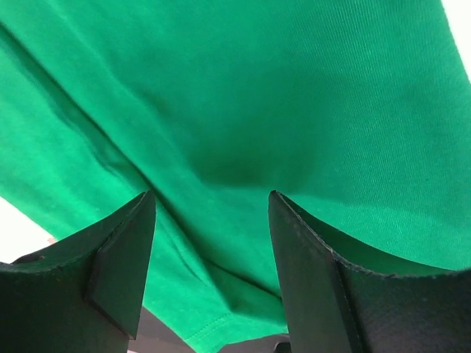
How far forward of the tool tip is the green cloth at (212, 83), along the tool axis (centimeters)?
2.9

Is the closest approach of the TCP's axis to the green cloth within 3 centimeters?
no

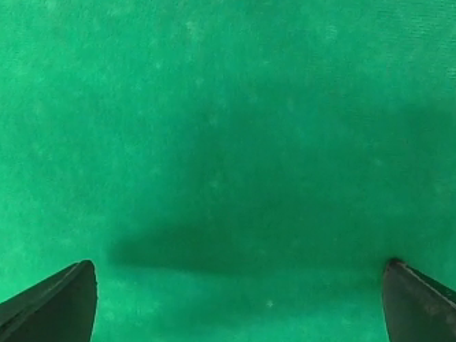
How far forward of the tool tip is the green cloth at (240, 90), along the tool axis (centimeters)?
2.5

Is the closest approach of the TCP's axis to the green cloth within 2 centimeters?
no

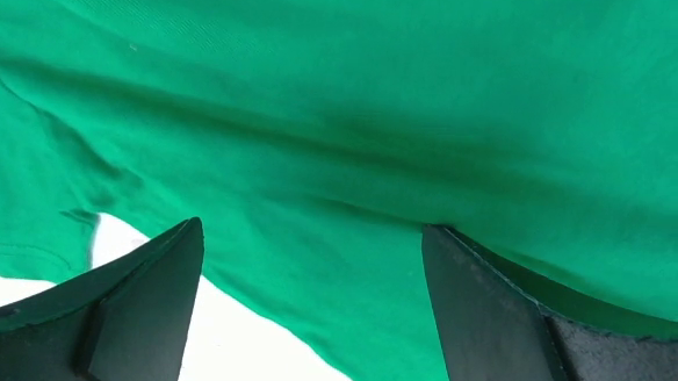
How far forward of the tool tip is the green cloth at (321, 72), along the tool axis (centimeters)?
3.2

